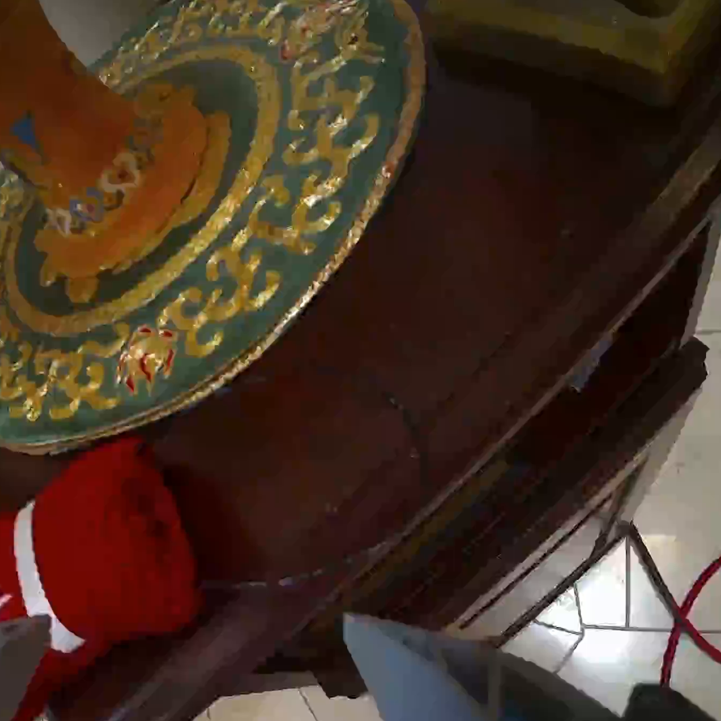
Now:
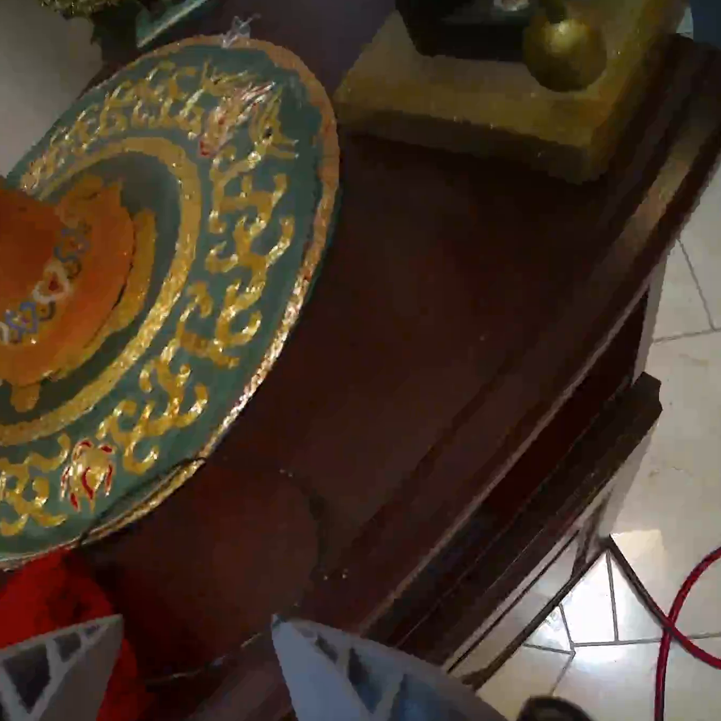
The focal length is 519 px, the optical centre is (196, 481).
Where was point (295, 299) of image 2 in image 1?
[377, 189]
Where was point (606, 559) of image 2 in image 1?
[626, 544]
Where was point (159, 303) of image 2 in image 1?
[231, 196]
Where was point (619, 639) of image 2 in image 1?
[630, 625]
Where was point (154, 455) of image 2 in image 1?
[218, 338]
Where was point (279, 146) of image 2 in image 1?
[364, 51]
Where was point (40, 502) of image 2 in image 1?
[94, 386]
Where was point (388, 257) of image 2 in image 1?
[472, 156]
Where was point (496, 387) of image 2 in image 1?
[576, 279]
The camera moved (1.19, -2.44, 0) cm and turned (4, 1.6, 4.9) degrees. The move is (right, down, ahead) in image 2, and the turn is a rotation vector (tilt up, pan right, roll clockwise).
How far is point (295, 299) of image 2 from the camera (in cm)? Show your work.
In image 1: (377, 189)
Lens distortion: too large to triangulate
Depth ≈ 14.5 cm
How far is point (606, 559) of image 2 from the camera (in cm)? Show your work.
In image 1: (626, 544)
Lens distortion: too large to triangulate
Depth ≈ 61.4 cm
